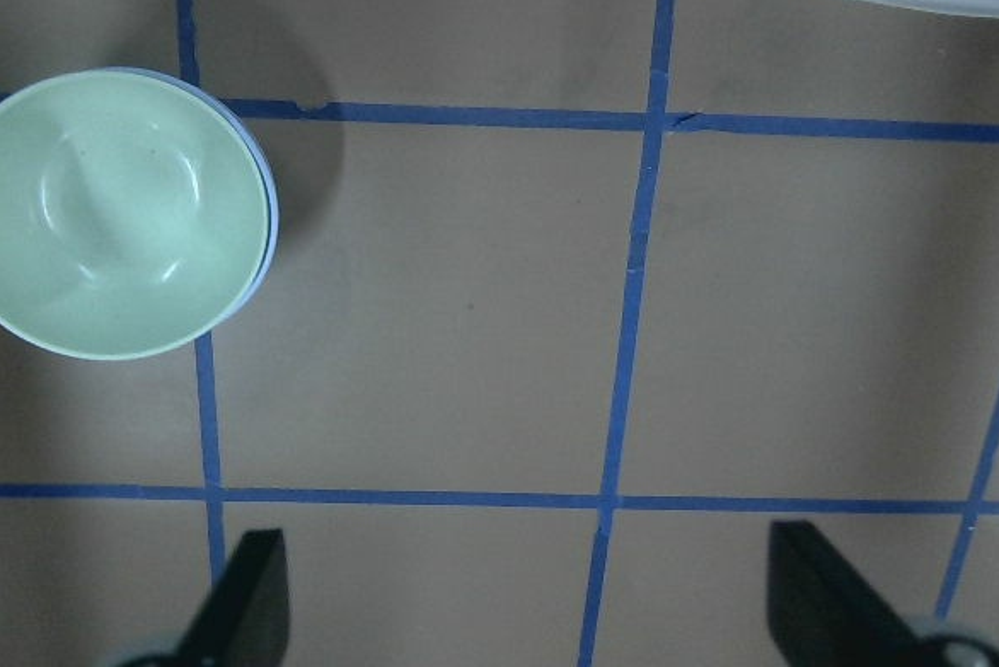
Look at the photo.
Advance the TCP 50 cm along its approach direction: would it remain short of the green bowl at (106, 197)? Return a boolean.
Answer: False
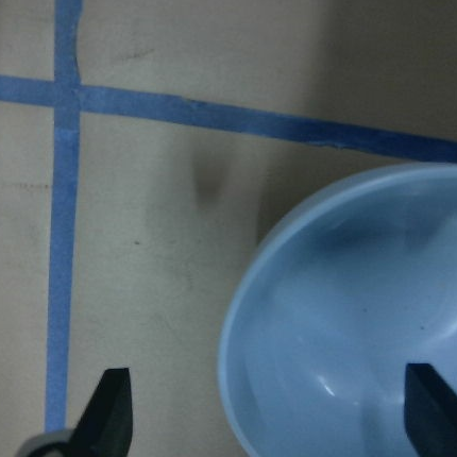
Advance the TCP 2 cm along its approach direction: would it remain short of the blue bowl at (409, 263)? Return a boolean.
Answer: True
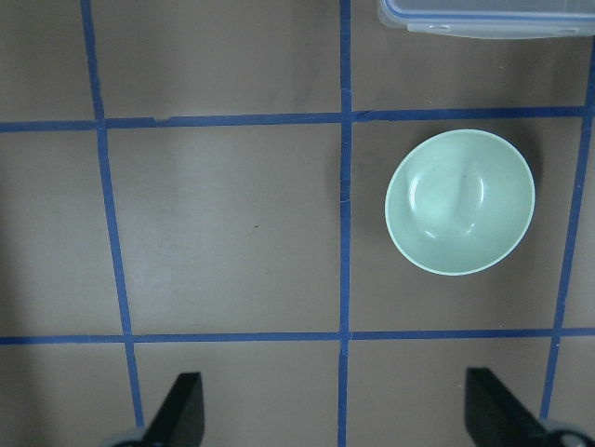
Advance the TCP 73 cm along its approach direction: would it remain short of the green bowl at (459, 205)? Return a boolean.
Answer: False
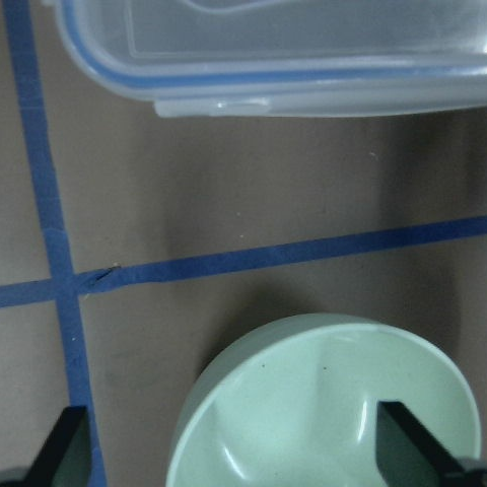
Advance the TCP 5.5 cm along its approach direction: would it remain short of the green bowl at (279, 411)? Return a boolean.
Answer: True
